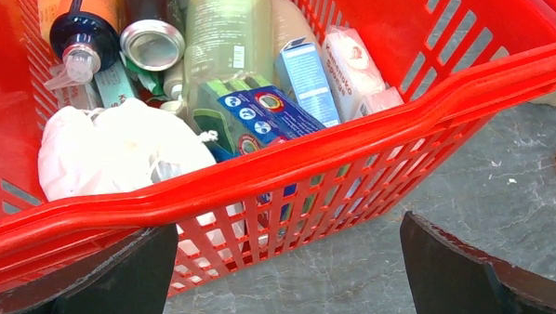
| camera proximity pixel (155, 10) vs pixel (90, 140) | pixel (90, 140) |
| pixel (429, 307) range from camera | 115 millimeters |
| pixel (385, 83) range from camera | 330 millimeters |
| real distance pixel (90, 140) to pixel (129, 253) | 198 millimeters |
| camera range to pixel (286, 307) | 347 millimeters |
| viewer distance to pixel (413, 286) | 130 millimeters |
